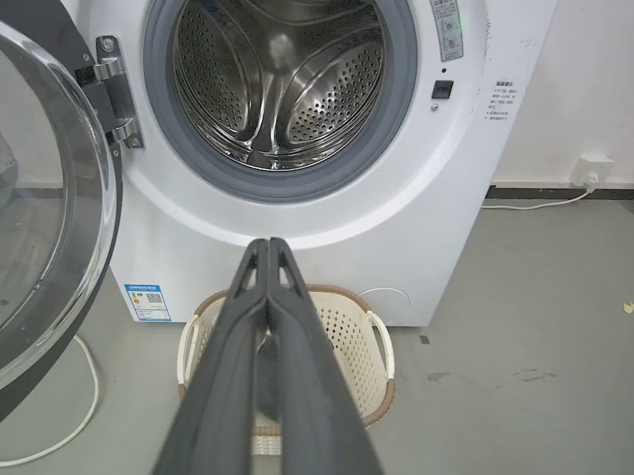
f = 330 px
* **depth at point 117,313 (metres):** 0.68
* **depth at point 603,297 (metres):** 0.82
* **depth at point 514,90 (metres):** 0.40
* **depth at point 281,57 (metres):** 0.70
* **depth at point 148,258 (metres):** 0.53
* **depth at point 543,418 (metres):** 0.59
